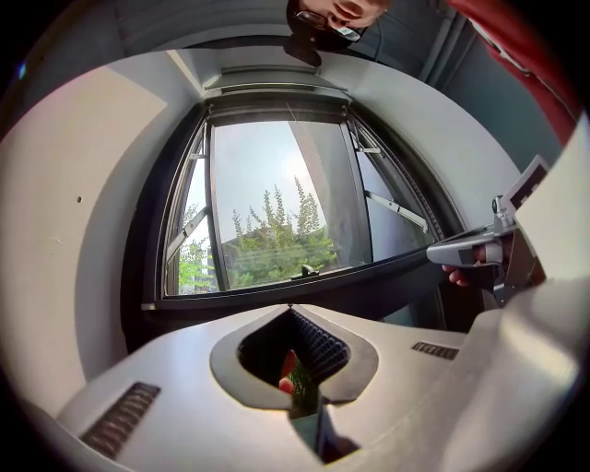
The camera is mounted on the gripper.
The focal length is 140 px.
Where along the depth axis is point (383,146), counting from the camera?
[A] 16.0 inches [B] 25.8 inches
A
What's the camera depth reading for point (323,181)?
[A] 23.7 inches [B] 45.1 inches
A
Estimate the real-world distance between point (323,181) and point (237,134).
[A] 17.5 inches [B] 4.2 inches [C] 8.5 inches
A
